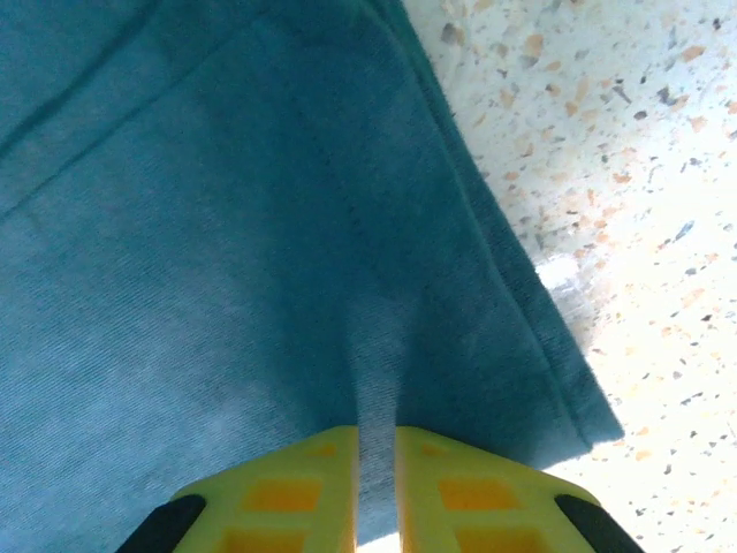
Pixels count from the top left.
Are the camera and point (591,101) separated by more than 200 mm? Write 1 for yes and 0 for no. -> 0
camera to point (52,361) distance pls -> 9.5 cm
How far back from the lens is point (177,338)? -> 9.3 cm
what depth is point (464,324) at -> 9.2 cm
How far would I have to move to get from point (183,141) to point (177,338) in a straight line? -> 4.0 cm
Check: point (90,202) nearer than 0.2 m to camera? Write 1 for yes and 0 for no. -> 1
